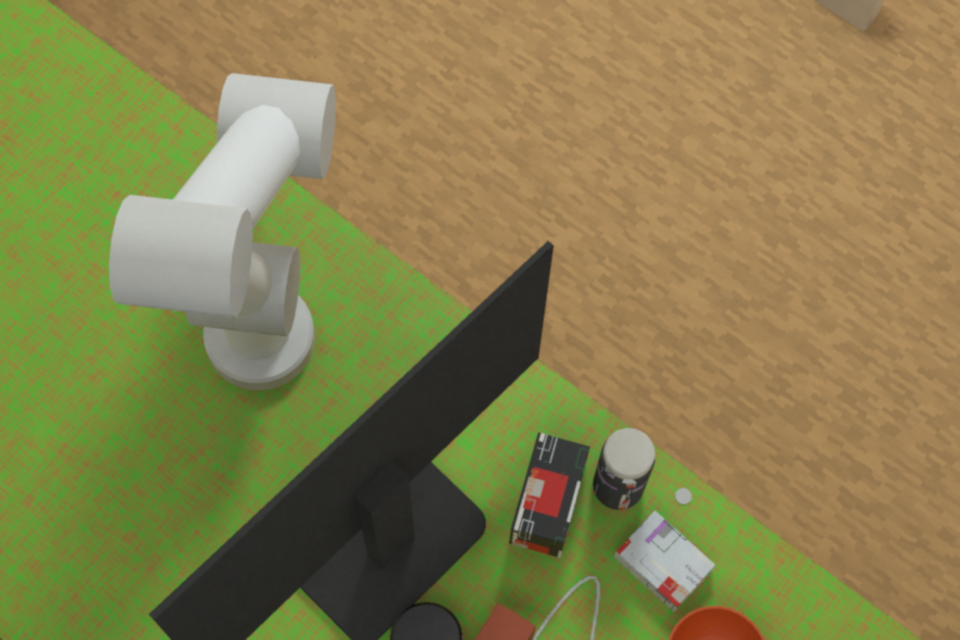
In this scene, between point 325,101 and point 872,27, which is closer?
point 325,101

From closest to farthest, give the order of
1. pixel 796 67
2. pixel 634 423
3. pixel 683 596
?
1. pixel 683 596
2. pixel 634 423
3. pixel 796 67

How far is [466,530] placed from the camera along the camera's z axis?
6.485ft

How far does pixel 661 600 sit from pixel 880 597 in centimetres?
87.0

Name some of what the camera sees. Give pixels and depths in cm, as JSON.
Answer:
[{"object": "jar", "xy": [623, 469], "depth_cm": 186.8}, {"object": "box", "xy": [548, 495], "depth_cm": 192.7}]

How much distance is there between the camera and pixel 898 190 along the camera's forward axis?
9.748ft

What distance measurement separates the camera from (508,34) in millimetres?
3081

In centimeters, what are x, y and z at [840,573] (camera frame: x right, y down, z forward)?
(59.7, 42.0, 271.0)

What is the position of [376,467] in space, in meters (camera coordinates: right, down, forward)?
(-0.108, 0.154, 1.704)

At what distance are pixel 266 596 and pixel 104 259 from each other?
1.938 ft

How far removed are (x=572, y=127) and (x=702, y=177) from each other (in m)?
0.255

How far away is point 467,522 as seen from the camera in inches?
77.96

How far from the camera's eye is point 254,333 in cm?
194.5

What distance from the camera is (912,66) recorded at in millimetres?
3067

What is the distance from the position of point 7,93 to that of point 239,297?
799 millimetres

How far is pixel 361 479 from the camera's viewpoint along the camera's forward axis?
1.692 metres

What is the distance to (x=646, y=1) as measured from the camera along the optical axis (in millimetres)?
3112

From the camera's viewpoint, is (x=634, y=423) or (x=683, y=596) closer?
(x=683, y=596)
